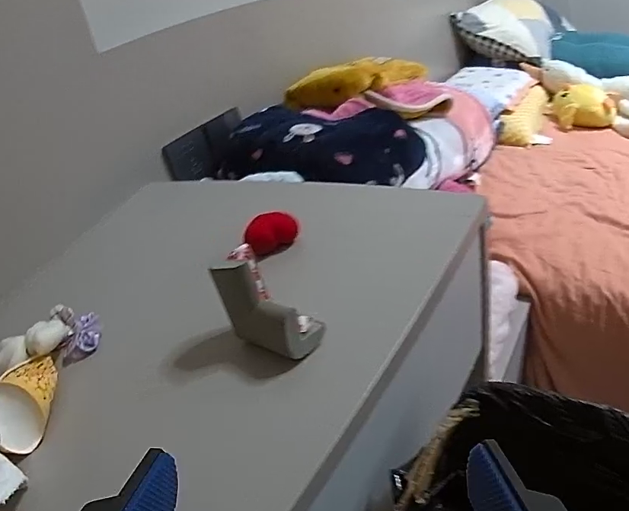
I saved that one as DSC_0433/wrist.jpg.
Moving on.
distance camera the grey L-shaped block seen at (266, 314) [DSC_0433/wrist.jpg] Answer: 10.9 inches.
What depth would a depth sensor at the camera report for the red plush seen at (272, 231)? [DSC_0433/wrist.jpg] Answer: 15.4 inches.
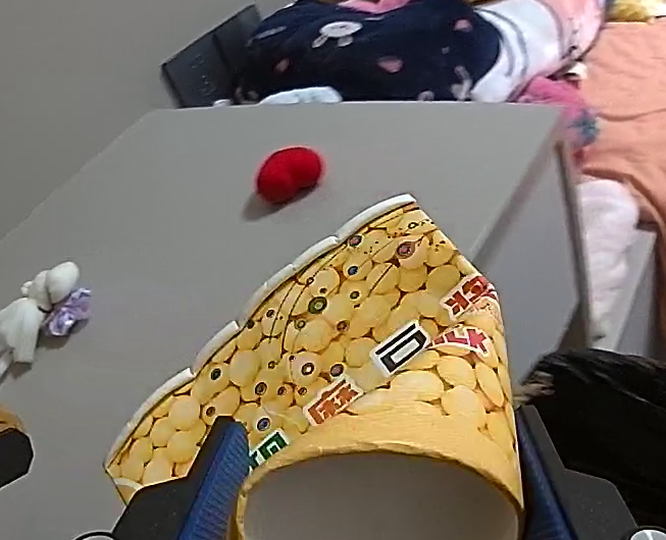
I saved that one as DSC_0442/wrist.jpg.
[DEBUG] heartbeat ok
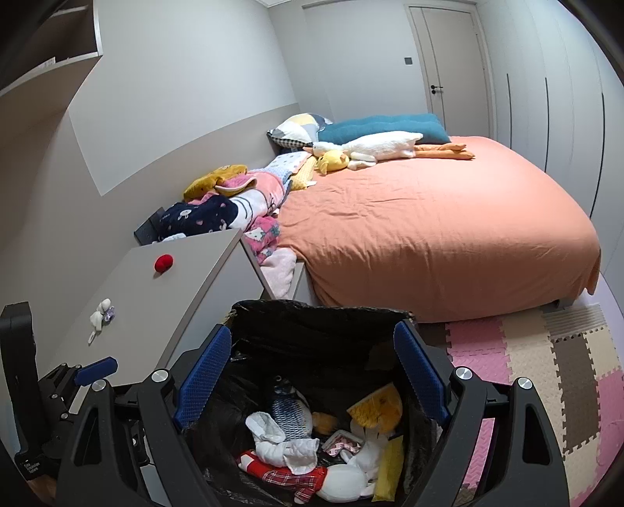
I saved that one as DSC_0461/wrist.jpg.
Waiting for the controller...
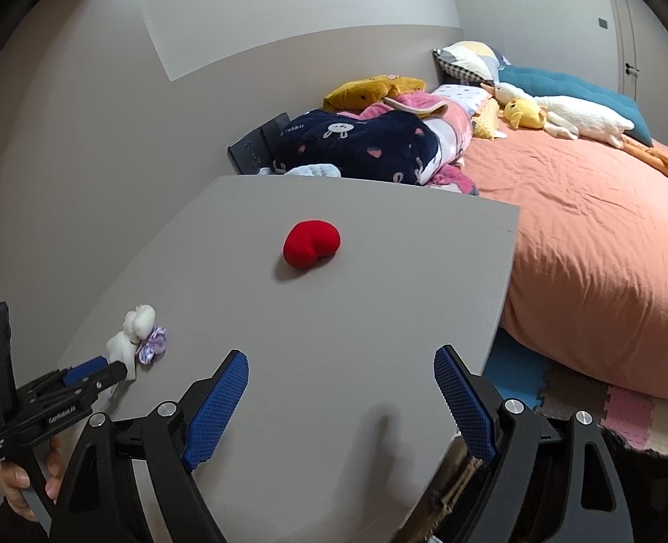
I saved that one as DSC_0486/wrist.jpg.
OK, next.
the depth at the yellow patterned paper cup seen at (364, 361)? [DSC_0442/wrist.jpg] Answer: 5.1 inches.
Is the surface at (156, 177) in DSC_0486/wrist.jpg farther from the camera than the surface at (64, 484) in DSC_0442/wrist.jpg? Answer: Yes.
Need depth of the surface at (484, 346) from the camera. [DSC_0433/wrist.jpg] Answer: 19.0 inches.
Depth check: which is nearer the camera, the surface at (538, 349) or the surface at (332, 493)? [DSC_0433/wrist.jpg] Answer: The surface at (332, 493).
